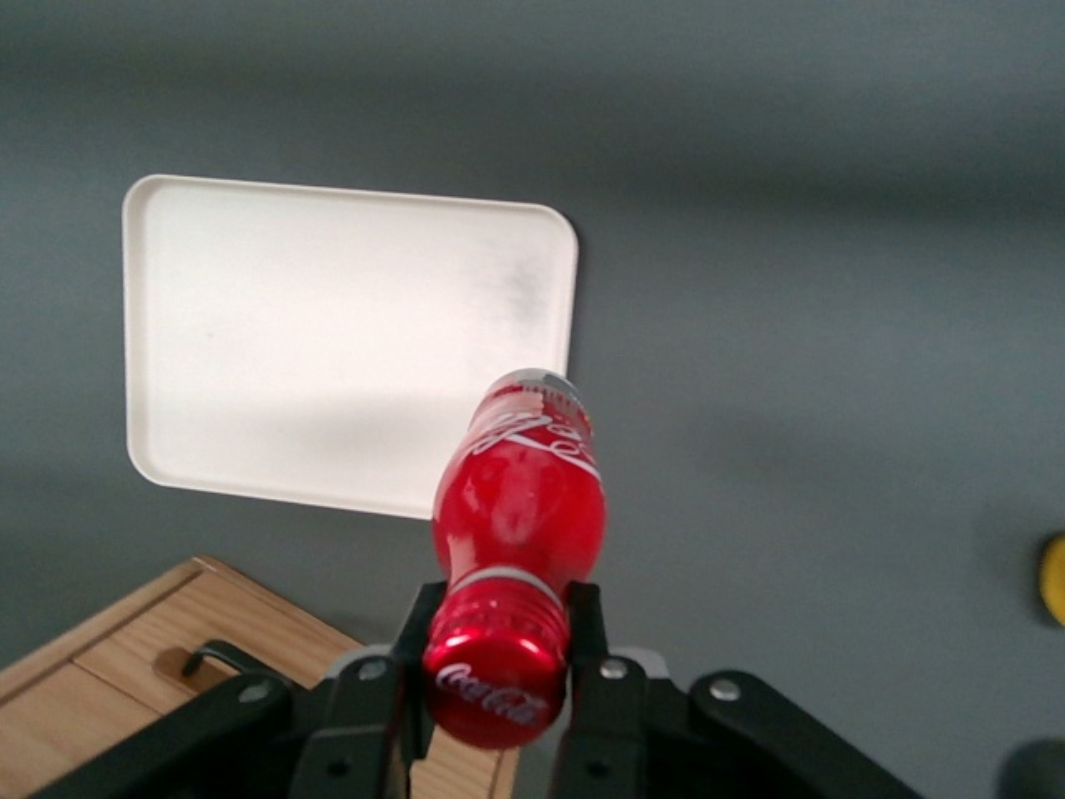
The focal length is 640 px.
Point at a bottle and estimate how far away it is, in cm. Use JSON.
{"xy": [513, 545], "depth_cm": 15.1}
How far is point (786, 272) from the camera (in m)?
0.502
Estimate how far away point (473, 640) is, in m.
0.115
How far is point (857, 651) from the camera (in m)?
0.538
